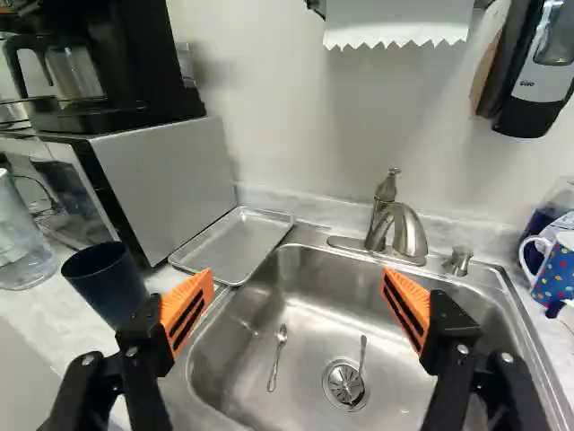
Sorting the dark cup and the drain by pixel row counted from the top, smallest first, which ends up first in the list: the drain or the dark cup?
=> The dark cup
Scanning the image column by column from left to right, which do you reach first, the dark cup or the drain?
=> The dark cup
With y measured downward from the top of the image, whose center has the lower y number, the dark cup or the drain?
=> The dark cup
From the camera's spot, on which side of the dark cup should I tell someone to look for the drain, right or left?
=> Right
